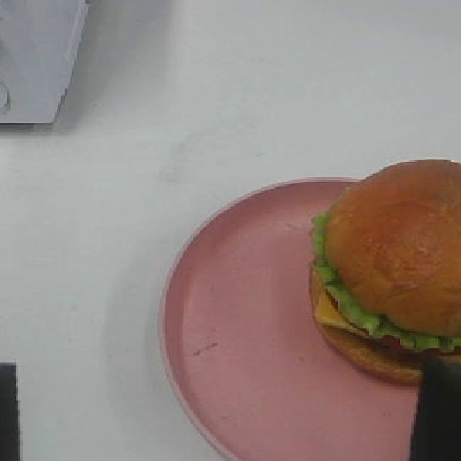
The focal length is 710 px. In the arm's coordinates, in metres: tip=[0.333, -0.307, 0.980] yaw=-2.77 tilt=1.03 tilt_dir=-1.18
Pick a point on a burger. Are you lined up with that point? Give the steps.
Burger: pixel (430, 263)
Going straight down, the gripper lands: below the image
Error right in the image ≈ 0.099 m
Error up in the image ≈ 0.139 m
Image right, in the arm's axes = (cos(yaw), sin(yaw)) = (cos(-2.77), sin(-2.77)) = (-0.932, -0.363)
Image up, in the arm's axes = (-sin(yaw), cos(yaw)) = (0.363, -0.932)
Move = error right × image right + error up × image up = 0.099 × (-0.932, -0.363) + 0.139 × (0.363, -0.932) = (-0.042, -0.165) m
New position = tip + move = (0.333, -0.307) + (-0.042, -0.165) = (0.291, -0.472) m
Length of the move = √((-0.042)² + (-0.165)²) = 0.170 m
Lined up (within 0.02 m)? 0.170 ≥ 0.02, so no
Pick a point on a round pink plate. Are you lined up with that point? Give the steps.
Round pink plate: pixel (244, 358)
Going straight down, the gripper lands: below the image
Error right in the image ≈ 0.017 m
Error up in the image ≈ 0.140 m
Image right, in the arm's axes = (cos(yaw), sin(yaw)) = (cos(-2.77), sin(-2.77)) = (-0.932, -0.363)
Image up, in the arm's axes = (-sin(yaw), cos(yaw)) = (0.363, -0.932)
Move = error right × image right + error up × image up = 0.017 × (-0.932, -0.363) + 0.140 × (0.363, -0.932) = (0.035, -0.137) m
New position = tip + move = (0.333, -0.307) + (0.035, -0.137) = (0.368, -0.444) m
Length of the move = √(0.035² + (-0.137)²) = 0.141 m
Lined up (within 0.02 m)? 0.141 ≥ 0.02, so no
